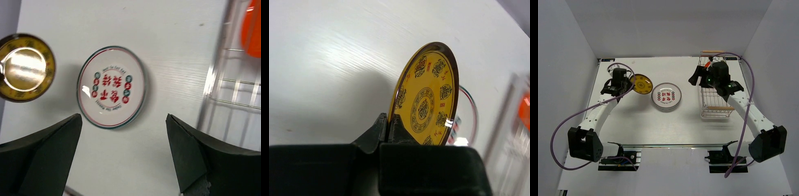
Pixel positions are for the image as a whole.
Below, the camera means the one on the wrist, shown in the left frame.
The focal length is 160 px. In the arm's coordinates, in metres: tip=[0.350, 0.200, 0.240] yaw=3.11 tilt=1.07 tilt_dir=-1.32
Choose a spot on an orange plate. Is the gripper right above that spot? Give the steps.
Orange plate: pixel (252, 24)
Going straight down, the gripper lands at: (175, 118)
Error right in the image ≈ 0.136 m
Error up in the image ≈ 0.146 m
Image right, in the arm's axes = (cos(yaw), sin(yaw)) = (cos(3.11), sin(3.11)) = (-1.000, 0.032)
Image up, in the arm's axes = (-sin(yaw), cos(yaw)) = (-0.032, -1.000)
Move = error right * image right + error up * image up = 0.136 * (-1.000, 0.032) + 0.146 * (-0.032, -1.000) = (-0.141, -0.142) m
Goal = tip + move = (0.350, 0.200) + (-0.141, -0.142) = (0.209, 0.058) m
Distance to move = sqrt((-0.141)^2 + (-0.142)^2) = 0.200 m
Lined up (within 0.02 m)? 0.200 >= 0.02, so no
